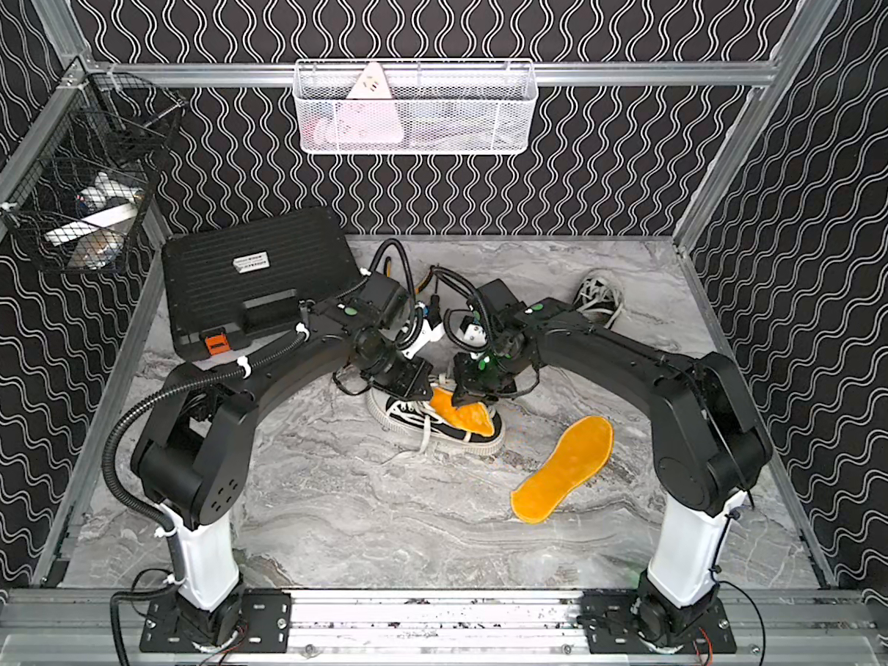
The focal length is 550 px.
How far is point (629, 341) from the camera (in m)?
0.600
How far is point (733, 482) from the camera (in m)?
0.509
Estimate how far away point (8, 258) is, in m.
0.780
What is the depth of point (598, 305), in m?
1.026
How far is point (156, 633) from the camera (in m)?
0.747
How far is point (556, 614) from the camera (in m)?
0.771
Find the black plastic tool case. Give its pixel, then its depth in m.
(224, 286), 1.057 m
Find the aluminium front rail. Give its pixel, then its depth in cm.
(53, 628), 76.2 cm
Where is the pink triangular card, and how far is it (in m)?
(357, 123), 0.896 m
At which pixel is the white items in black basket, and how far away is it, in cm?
(95, 241), 83.9 cm
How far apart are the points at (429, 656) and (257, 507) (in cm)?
33.0
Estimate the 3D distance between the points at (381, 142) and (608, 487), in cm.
67.4
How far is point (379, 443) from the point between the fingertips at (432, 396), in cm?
13.5
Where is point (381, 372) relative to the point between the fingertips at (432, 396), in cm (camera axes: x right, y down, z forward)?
-7.9, -5.2, -10.2
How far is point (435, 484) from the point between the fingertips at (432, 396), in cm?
14.4
